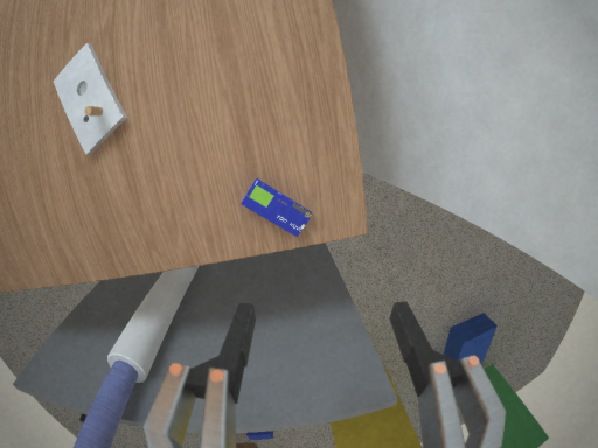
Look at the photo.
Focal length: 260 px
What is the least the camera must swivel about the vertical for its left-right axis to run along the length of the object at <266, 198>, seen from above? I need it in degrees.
34 degrees
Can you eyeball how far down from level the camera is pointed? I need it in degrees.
70 degrees
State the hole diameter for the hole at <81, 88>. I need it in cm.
2.1 cm
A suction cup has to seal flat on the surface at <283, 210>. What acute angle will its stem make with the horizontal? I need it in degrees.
90 degrees
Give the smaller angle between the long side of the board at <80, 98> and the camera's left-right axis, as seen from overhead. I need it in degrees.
60 degrees
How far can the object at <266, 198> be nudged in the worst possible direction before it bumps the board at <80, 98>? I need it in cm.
18.9 cm
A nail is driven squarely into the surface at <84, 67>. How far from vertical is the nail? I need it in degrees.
0 degrees
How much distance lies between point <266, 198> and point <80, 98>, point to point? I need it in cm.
29.8 cm
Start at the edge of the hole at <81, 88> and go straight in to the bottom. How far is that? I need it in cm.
0.7 cm
